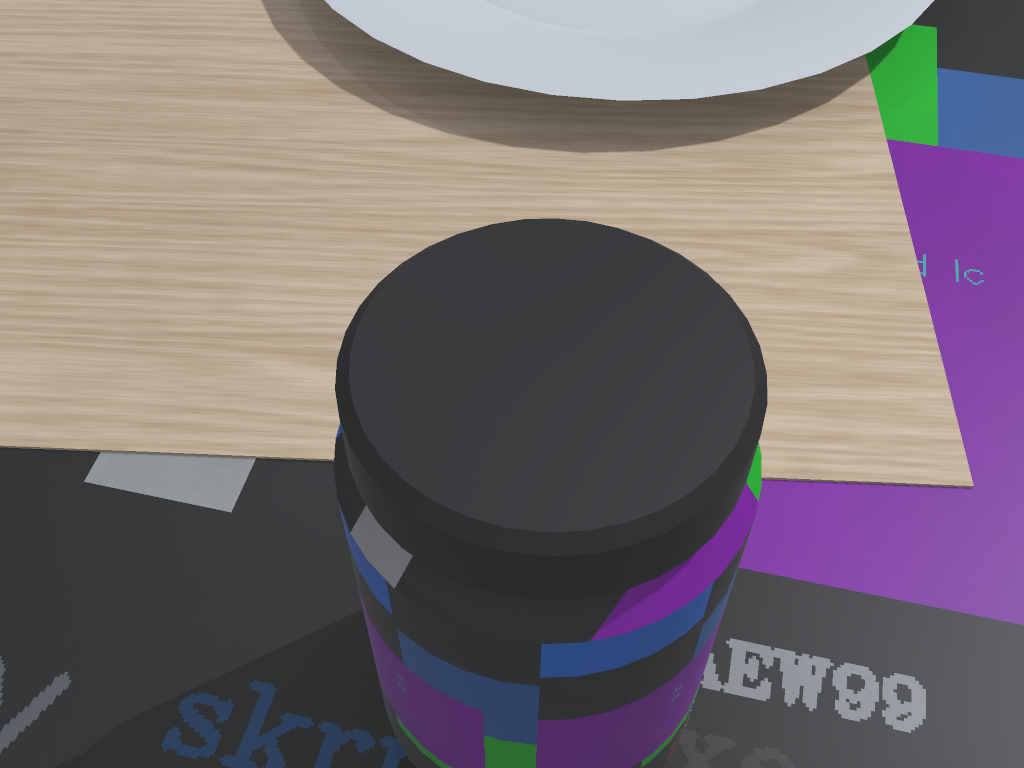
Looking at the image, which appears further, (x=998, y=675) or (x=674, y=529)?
(x=998, y=675)

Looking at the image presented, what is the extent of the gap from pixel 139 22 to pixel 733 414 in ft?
0.976

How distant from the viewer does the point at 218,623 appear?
22.9 centimetres

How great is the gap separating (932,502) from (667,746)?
9.4cm

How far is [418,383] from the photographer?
0.459ft

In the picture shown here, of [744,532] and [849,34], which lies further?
[849,34]

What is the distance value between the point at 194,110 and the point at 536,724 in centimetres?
24.0

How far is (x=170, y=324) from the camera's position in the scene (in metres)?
0.279

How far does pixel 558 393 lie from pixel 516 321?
0.013 metres

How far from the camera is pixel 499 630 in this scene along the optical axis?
139 mm

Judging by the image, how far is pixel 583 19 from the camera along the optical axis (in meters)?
0.356

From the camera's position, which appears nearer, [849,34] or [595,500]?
[595,500]

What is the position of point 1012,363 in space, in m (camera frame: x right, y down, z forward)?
(0.124, -0.005, 0.272)

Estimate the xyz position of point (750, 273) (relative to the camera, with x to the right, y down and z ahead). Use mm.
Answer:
(63, -29, 291)

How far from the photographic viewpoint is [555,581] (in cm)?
13.1

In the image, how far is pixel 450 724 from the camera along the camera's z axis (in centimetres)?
17.0

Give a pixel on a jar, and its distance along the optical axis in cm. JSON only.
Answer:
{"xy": [546, 491], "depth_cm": 13.0}

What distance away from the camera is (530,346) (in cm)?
14.4
